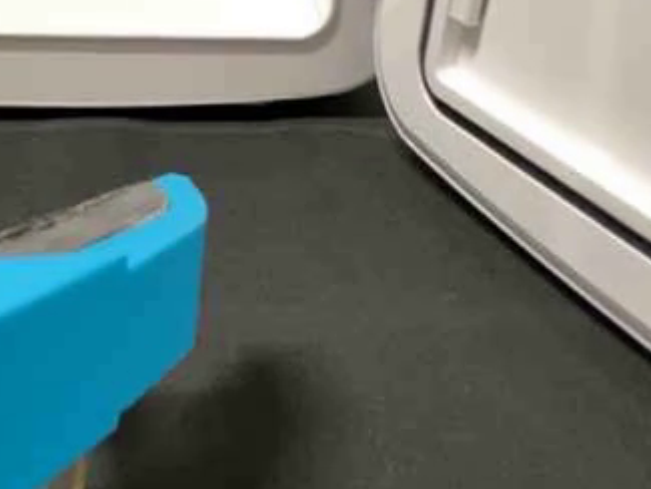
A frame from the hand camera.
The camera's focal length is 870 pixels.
The Euclidean distance from the surface at (223, 157) to the surface at (81, 187) measures 2 inches.
The camera is separated from the surface at (223, 157) by 11 inches.
From the lens, the surface at (1, 217) is about 10 inches away.
In camera coordinates, the surface at (37, 139) has a depth of 12 inches.
